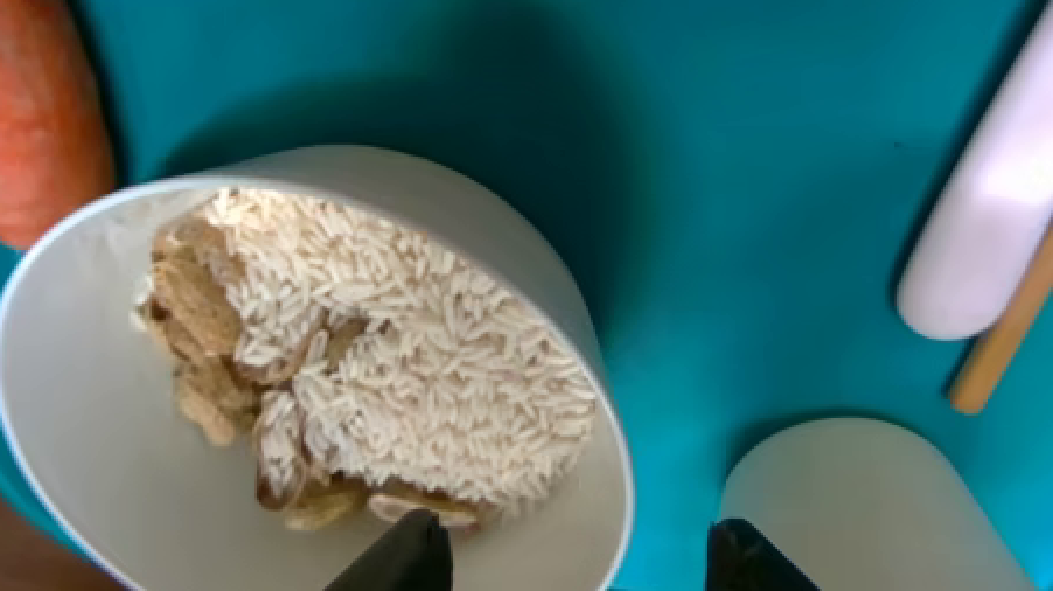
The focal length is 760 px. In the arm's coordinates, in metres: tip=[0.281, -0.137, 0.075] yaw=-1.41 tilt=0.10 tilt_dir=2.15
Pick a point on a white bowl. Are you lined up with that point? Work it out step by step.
White bowl: at (148, 491)
Where the gripper would land: (603, 310)
Gap right in the picture ≈ -0.097 m
Gap up in the picture ≈ -0.045 m
Picture right, in the arm's axes = (cos(yaw), sin(yaw)) = (cos(-1.41), sin(-1.41)) = (0.160, -0.987)
Picture up, in the arm's axes = (-sin(yaw), cos(yaw)) = (0.987, 0.160)
Move = gap right × picture right + gap up × picture up = -0.097 × (0.160, -0.987) + (-0.045) × (0.987, 0.160) = (-0.060, 0.089) m
Goal = tip + move = (0.281, -0.137) + (-0.060, 0.089) = (0.221, -0.048) m
Distance to move = √((-0.060)² + 0.089²) = 0.107 m
Lined up (within 0.02 m)? 0.107 ≥ 0.02, so no
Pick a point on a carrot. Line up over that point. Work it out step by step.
Carrot: at (3, 92)
Where the gripper would land: (603, 310)
Gap right in the picture ≈ -0.107 m
Gap up in the picture ≈ 0.040 m
Picture right, in the arm's axes = (cos(yaw), sin(yaw)) = (cos(-1.41), sin(-1.41)) = (0.160, -0.987)
Picture up, in the arm's axes = (-sin(yaw), cos(yaw)) = (0.987, 0.160)
Move = gap right × picture right + gap up × picture up = -0.107 × (0.160, -0.987) + 0.040 × (0.987, 0.160) = (0.022, 0.112) m
Goal = tip + move = (0.281, -0.137) + (0.022, 0.112) = (0.303, -0.025) m
Distance to move = √(0.022² + 0.112²) = 0.114 m
Lined up already (within 0.02 m)? 0.114 ≥ 0.02, so no
